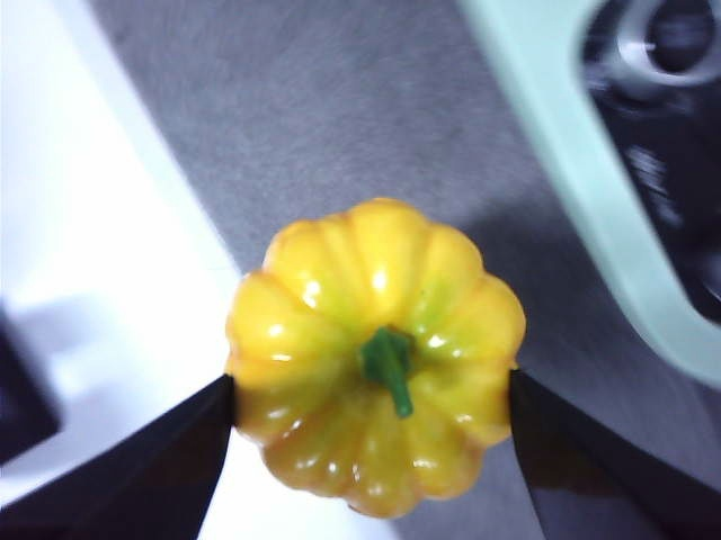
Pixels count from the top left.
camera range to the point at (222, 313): 257 mm
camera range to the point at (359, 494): 108 mm
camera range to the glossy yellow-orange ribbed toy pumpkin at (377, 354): 111 mm
